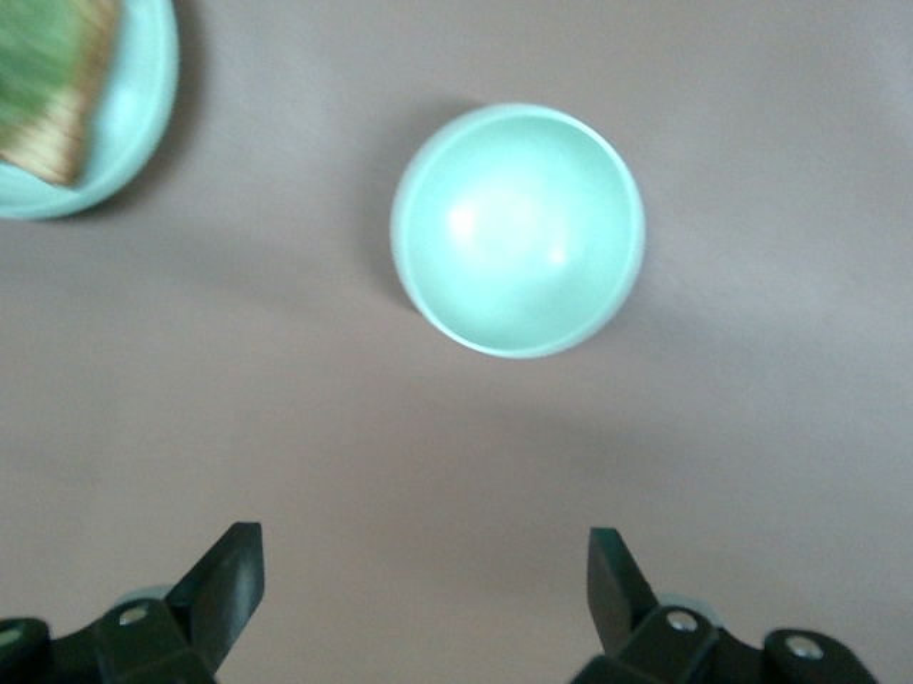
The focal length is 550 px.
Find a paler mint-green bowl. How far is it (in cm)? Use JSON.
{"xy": [518, 220], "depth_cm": 34.5}
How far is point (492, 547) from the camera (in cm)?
42.0
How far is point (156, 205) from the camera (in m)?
0.340
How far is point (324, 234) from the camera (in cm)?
35.1
